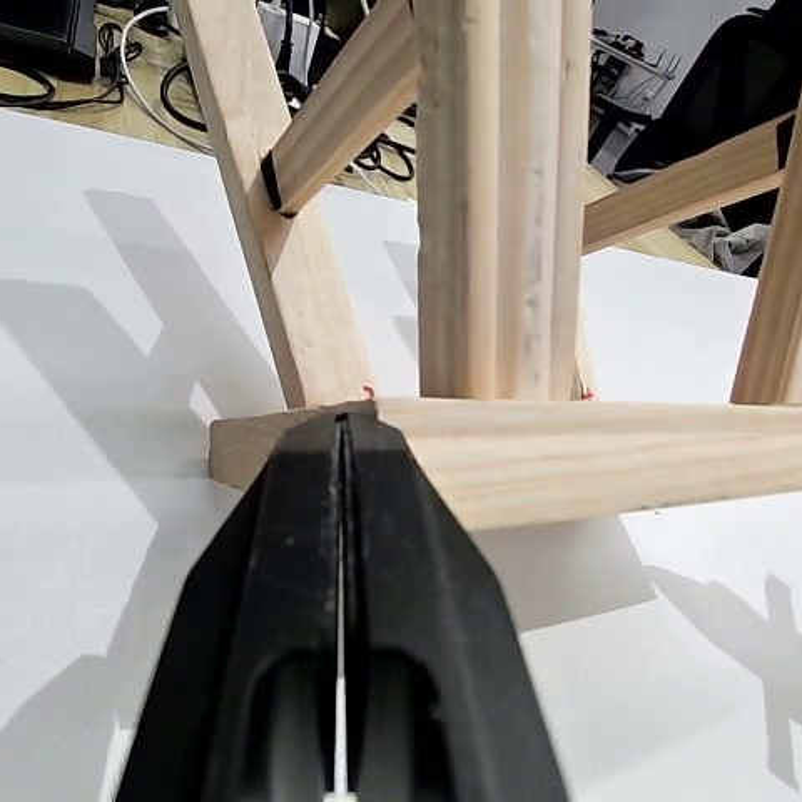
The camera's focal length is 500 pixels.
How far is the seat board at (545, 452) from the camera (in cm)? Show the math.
True size ≈ 2.7 cm
Opposite edges: (544, 521), (546, 403)
Apparent size = sqrt((546 - 544)^2 + (521 - 403)^2) = 118 px
Distance = focal length * true size / apparent size = 500 * 2.7 / 118 = 11.4 cm
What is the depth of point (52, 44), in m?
0.402
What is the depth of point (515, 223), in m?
0.111
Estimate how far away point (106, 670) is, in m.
0.153
